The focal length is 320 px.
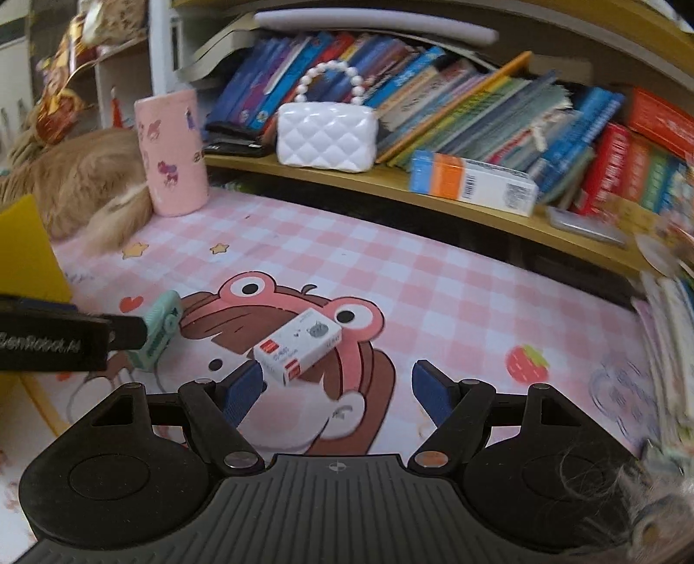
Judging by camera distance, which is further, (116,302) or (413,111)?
(413,111)

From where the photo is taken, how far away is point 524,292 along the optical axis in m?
0.275

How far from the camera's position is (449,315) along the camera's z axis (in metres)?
0.250

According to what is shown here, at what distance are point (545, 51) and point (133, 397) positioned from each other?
1.685ft

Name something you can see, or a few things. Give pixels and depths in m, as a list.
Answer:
- box (298,345): 0.203 m

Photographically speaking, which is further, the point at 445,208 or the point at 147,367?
the point at 445,208

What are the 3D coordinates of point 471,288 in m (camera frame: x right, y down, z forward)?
(0.123, 0.000, 0.277)

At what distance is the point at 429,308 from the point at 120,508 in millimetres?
247

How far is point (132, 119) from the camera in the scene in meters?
0.662

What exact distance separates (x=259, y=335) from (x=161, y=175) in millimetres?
264

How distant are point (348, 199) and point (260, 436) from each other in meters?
0.321

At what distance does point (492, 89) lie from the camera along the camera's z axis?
29.0 cm

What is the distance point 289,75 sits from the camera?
0.391 meters

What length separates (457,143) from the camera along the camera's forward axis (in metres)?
0.347

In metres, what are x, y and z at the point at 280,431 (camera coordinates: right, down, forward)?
(-0.032, 0.081, 0.170)

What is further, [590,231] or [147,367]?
[590,231]

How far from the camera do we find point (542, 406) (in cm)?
7.2

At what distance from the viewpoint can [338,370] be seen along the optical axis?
0.679 ft
